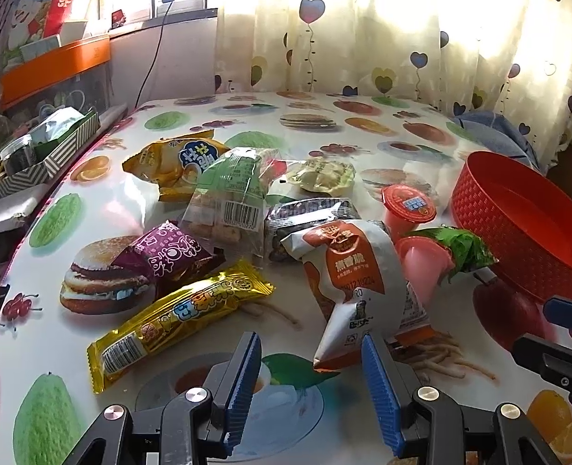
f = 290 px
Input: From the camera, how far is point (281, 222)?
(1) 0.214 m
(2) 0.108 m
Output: (1)
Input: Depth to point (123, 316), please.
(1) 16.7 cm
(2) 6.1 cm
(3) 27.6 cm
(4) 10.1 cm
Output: (1)
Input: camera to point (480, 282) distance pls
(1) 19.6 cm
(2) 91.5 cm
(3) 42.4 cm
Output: (1)
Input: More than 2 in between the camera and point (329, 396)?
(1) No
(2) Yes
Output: (2)
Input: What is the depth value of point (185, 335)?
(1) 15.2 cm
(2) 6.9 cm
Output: (1)
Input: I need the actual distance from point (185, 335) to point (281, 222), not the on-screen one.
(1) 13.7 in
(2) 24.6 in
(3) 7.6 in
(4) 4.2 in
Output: (4)
